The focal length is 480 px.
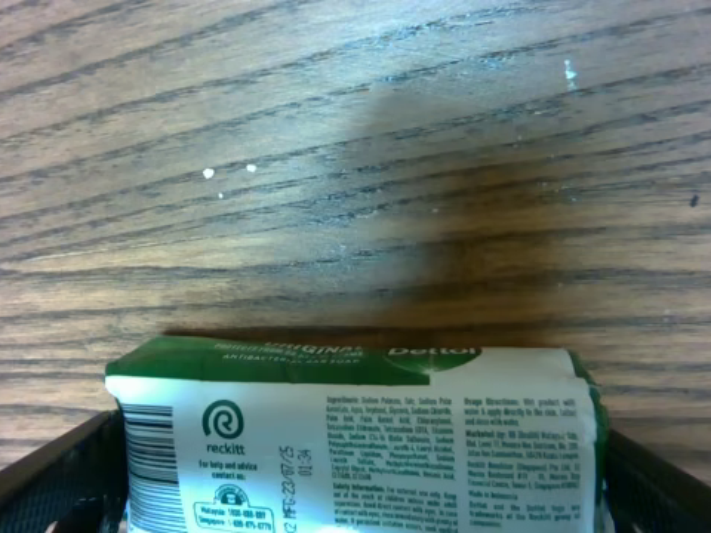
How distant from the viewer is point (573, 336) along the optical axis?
0.10m

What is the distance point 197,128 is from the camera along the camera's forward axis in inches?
3.75

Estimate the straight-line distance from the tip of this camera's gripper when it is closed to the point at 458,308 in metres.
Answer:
0.04

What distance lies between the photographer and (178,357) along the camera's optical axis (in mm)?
87

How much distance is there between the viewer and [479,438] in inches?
2.93

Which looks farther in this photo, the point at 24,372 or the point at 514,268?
the point at 24,372

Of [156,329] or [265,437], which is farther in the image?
[156,329]

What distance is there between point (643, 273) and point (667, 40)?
0.132 feet

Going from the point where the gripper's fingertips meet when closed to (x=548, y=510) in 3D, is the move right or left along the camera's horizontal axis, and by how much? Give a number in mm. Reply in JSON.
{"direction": "right", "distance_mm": 32}

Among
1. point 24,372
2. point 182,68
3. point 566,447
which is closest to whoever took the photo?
point 566,447

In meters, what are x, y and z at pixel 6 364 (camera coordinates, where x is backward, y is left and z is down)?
(-0.115, 0.086, 0.024)

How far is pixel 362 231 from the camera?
9.6 cm

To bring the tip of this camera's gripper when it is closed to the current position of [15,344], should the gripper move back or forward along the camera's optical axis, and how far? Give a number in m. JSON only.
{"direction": "forward", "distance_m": 0.018}

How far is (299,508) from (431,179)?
6.2 centimetres

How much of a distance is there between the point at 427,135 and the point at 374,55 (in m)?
0.02

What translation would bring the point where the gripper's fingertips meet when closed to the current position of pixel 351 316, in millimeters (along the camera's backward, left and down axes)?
(-5, -2, -24)

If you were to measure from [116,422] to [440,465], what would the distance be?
59 millimetres

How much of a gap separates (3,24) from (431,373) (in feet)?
0.36

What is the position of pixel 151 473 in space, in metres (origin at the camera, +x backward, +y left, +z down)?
(-0.083, 0.036, 0.036)

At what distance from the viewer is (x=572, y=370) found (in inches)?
3.09

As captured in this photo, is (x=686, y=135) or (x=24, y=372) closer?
(x=686, y=135)

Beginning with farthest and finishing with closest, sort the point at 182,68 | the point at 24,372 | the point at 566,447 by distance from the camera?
the point at 24,372
the point at 182,68
the point at 566,447

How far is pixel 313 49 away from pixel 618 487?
0.298 ft

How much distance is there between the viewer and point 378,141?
0.09m

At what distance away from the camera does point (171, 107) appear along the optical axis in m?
0.10

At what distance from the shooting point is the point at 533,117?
3.42 inches

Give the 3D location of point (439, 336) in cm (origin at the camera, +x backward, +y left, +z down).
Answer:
(-9.8, -1.7, 1.4)
